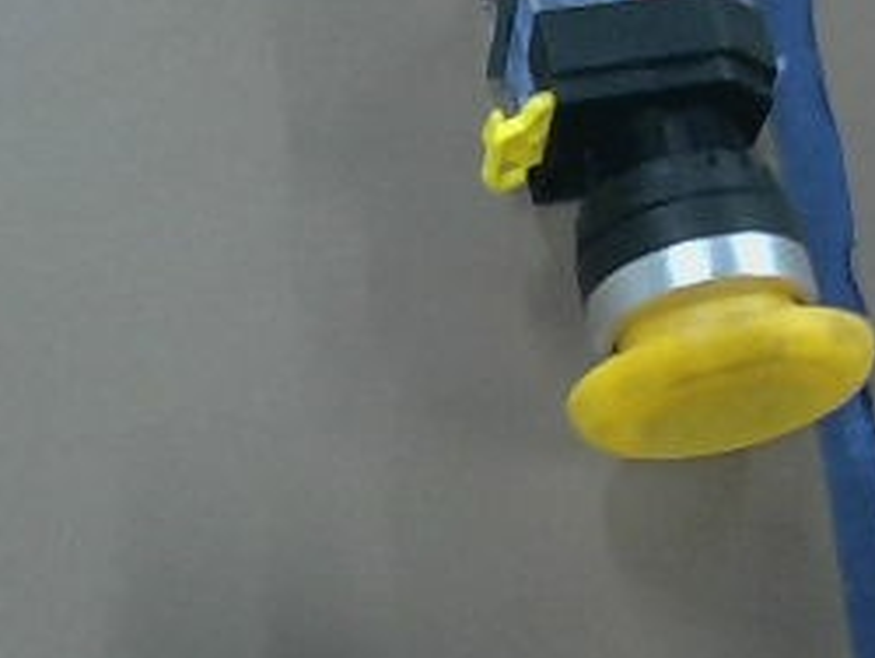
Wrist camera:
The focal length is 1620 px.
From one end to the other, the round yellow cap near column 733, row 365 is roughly 3.6 cm.
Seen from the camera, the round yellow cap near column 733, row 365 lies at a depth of 18.7 cm.
